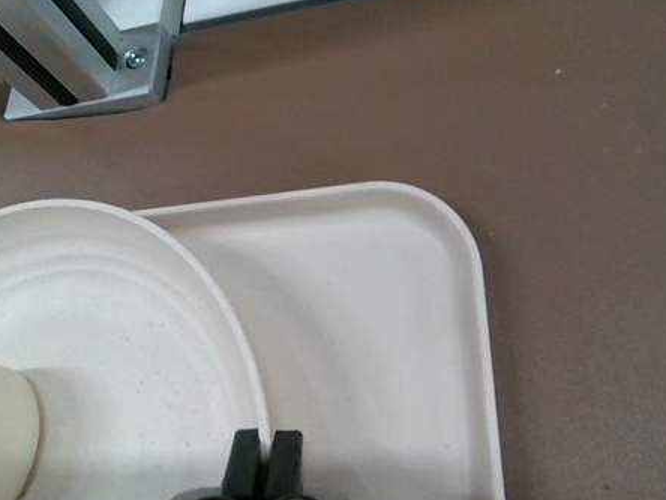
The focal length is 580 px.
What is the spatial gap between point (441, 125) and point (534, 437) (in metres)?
0.11

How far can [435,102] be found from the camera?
22.2 cm

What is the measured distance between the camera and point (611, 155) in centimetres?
19.7

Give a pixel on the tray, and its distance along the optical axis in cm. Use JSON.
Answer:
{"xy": [378, 293], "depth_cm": 19.2}

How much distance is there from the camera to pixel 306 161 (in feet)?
0.74

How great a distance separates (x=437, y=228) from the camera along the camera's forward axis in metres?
0.19

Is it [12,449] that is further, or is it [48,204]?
[48,204]

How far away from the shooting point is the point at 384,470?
0.17 meters

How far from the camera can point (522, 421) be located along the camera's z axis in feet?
0.56

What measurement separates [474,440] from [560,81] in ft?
0.43

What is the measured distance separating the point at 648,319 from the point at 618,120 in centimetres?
7.0

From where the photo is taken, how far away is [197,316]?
0.629 feet

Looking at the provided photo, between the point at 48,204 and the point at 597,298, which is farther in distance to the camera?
the point at 48,204

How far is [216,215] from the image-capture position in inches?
8.46

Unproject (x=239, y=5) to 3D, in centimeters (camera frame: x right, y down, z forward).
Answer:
(-4.6, -11.9, 28.1)

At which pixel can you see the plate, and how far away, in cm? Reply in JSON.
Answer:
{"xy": [107, 308], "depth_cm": 20.4}

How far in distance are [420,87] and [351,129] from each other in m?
0.03

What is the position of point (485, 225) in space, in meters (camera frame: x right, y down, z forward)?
(0.051, -0.008, 0.197)

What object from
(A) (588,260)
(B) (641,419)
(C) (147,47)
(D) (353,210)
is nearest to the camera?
(B) (641,419)
